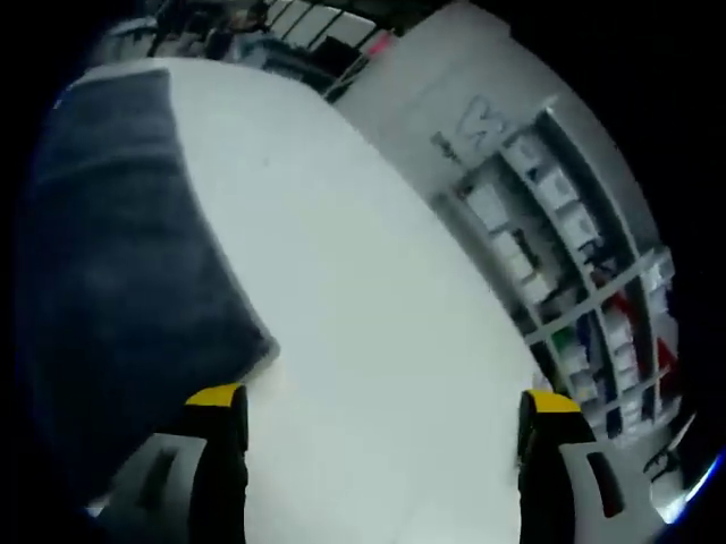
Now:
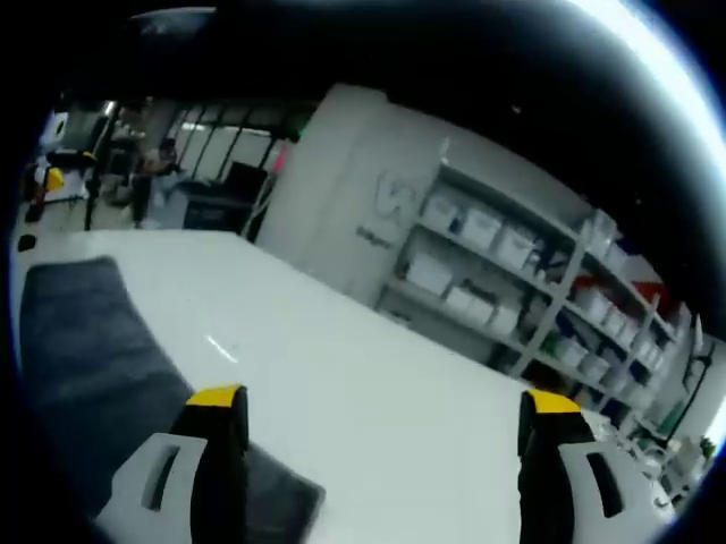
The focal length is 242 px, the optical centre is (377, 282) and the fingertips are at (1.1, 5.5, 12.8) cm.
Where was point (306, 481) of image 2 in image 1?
[264, 329]
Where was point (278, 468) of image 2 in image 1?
[236, 300]
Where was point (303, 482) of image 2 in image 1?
[259, 330]
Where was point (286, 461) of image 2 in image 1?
[252, 299]
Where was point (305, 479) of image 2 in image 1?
[263, 328]
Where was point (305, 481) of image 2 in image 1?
[263, 329]
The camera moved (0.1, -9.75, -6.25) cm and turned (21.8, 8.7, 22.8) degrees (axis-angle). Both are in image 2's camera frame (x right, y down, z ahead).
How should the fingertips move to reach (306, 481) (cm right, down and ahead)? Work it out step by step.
Match in image 1: (264, 329)
Lens distortion: too large to triangulate
Estimated depth ≈ 21.5 cm
Right of the camera ≈ -8.8 cm
Down from the camera ≈ 24.8 cm
From the fingertips = (right, down, depth) - fingertips = (-8.8, 24.8, 21.5) - (1.1, 5.5, 12.8) = (-9.9, 19.3, 8.7) cm
Between the fingers? no
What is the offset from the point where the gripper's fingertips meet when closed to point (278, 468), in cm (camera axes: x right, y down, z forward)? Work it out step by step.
Match in image 1: (236, 300)
Lens distortion: too large to triangulate
Estimated depth ≈ 21.3 cm
Right of the camera ≈ -12.3 cm
Down from the camera ≈ 23.0 cm
From the fingertips = (right, down, depth) - fingertips = (-12.3, 23.0, 21.3) - (1.1, 5.5, 12.8) = (-13.4, 17.5, 8.5) cm
Between the fingers? no
